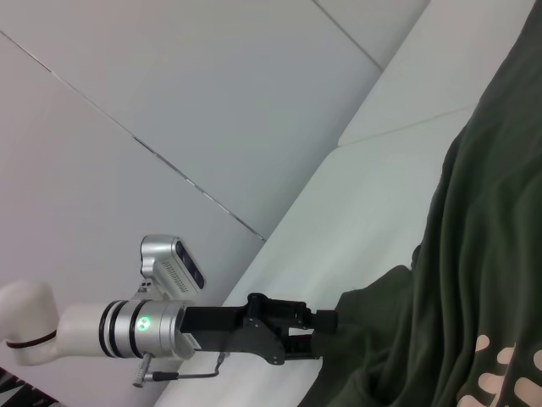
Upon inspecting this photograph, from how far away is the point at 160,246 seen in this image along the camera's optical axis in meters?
0.575

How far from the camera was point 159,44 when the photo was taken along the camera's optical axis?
889 mm

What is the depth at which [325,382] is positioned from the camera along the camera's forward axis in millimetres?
456

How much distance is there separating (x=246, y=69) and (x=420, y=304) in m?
0.642

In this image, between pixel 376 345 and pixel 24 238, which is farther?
pixel 24 238

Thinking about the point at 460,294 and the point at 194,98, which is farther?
the point at 194,98

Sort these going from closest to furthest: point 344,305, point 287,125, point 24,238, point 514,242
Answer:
point 514,242, point 344,305, point 24,238, point 287,125

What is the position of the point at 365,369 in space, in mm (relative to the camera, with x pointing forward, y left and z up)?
(426, -74, -135)

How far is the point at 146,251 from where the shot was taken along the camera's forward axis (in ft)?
1.891

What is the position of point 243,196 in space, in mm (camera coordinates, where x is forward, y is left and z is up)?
(963, 61, 18)

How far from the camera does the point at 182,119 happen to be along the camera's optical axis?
91.2 cm

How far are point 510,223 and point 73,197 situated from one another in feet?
2.259

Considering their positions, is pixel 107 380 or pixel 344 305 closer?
pixel 344 305

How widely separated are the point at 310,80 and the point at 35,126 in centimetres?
49.2

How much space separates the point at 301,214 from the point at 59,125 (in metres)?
0.421

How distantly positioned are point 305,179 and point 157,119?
0.989 feet

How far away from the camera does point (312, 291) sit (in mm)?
631

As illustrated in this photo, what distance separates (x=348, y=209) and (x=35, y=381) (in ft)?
1.900

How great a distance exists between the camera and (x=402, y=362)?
0.401 metres

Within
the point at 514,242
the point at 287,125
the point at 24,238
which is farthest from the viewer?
the point at 287,125

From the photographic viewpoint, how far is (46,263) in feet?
2.776

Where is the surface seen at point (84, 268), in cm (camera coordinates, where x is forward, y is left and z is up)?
(86.8, 32.1, -10.5)

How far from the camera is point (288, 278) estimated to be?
72.4 cm
